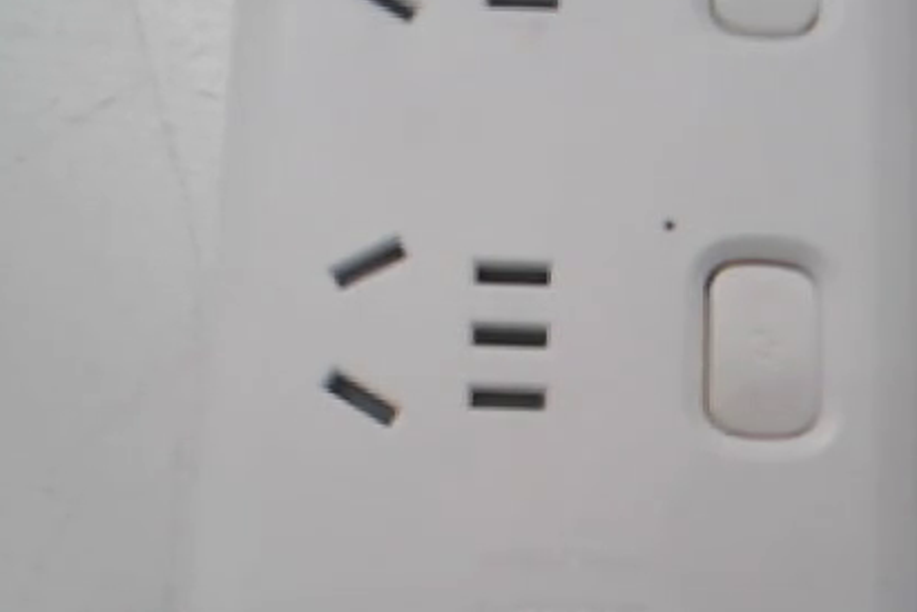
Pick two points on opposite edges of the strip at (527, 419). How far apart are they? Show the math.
Physical span: about 6.7 cm
Edge pixels: (217, 419), (913, 419)
Span in the image = 913 - 217 = 696 px
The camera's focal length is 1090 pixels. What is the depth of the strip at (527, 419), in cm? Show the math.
Depth = focal length * physical span / span in the image = 1090 * 6.7 / 696 = 10.5 cm
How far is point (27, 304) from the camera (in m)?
0.13
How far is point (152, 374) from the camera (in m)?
0.13
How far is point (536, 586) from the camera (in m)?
0.10
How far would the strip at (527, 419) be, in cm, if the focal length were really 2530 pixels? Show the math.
Depth = focal length * physical span / span in the image = 2530 * 6.7 / 696 = 24.4 cm
